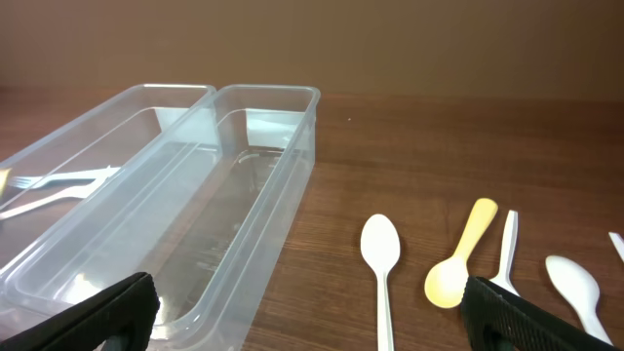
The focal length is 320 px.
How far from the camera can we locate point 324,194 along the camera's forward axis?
374mm

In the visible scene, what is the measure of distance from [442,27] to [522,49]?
0.131 metres

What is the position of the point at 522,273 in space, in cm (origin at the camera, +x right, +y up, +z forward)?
(18.8, -8.8, 27.6)

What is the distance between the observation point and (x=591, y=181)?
1.203 feet

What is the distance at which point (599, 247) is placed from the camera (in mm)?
293

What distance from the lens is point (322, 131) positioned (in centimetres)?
49.2

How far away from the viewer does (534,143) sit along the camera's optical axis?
1.425ft

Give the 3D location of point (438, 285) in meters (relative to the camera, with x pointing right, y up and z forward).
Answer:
(0.106, -0.091, 0.259)

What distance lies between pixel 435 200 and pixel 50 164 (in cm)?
44.4

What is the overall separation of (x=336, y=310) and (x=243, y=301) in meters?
0.077

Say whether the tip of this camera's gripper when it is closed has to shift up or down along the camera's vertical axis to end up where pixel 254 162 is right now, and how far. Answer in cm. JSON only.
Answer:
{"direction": "up", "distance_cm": 5.1}

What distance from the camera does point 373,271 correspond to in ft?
0.938

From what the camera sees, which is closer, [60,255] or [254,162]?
[60,255]

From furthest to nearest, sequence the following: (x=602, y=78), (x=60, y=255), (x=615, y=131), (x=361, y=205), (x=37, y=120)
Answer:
(x=37, y=120), (x=602, y=78), (x=615, y=131), (x=361, y=205), (x=60, y=255)

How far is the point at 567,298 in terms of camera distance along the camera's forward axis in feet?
0.830

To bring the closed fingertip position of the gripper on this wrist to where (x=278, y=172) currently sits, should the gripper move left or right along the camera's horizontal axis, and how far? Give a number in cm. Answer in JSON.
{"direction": "left", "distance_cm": 2.6}

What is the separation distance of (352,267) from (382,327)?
59 mm

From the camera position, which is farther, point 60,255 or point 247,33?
point 247,33

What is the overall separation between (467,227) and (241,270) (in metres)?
0.225

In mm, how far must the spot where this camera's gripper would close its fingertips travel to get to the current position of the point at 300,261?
210

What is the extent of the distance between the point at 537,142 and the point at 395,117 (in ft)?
0.656

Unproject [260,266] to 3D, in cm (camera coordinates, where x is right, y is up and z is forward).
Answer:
(-4.0, -7.7, 26.3)

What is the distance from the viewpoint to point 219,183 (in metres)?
0.397

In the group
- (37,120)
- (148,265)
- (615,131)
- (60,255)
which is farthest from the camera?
(37,120)

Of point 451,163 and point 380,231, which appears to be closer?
point 380,231

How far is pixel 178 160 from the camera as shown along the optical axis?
0.376 metres

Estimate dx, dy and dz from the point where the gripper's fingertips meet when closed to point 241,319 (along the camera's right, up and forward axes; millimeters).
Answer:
(-51, -75, 143)
